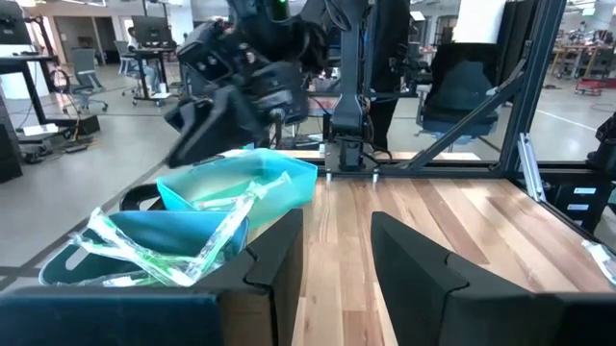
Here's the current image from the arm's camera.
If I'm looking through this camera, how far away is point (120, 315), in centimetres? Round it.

around 3 cm

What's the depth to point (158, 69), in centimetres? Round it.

around 570 cm

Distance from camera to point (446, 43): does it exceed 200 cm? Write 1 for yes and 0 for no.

1

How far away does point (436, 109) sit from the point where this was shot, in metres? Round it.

around 2.68 m

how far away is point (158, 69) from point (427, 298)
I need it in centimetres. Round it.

around 660 cm

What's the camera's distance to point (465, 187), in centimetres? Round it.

around 68 cm

